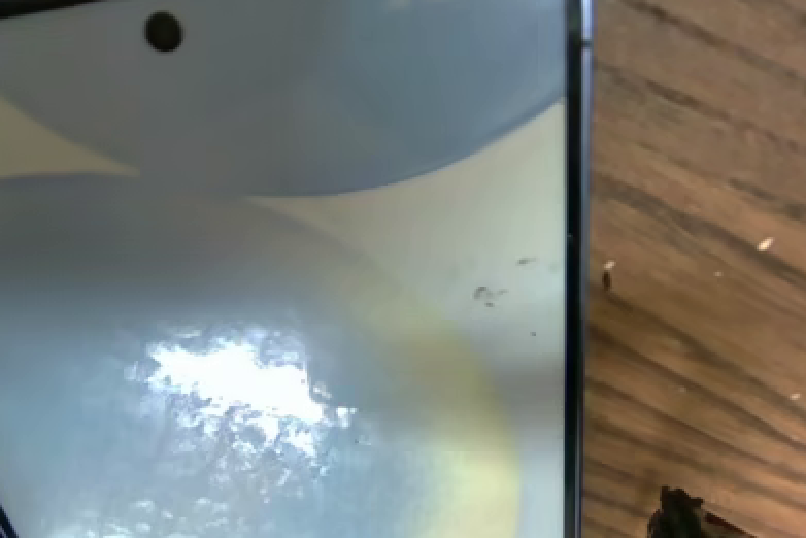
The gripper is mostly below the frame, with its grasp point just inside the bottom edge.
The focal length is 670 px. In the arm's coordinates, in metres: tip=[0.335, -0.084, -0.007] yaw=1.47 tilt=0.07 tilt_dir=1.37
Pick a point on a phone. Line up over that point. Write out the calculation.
Phone: at (198, 180)
Going straight down, the gripper lands at: (332, 533)
Offset right in the picture ≈ -0.013 m
Offset up in the picture ≈ 0.053 m
Picture right, in the arm's axes = (cos(yaw), sin(yaw)) = (cos(1.47), sin(1.47)) = (0.101, 0.995)
Picture up, in the arm's axes = (-sin(yaw), cos(yaw)) = (-0.995, 0.101)
Move = offset right × picture right + offset up × picture up = -0.013 × (0.101, 0.995) + 0.053 × (-0.995, 0.101) = (-0.054, -0.008) m
New position = tip + move = (0.335, -0.084) + (-0.054, -0.008) = (0.281, -0.092) m
Distance to move = √((-0.054)² + (-0.008)²) = 0.055 m
Lined up before moving (within 0.02 m)? 0.055 ≥ 0.02, so no
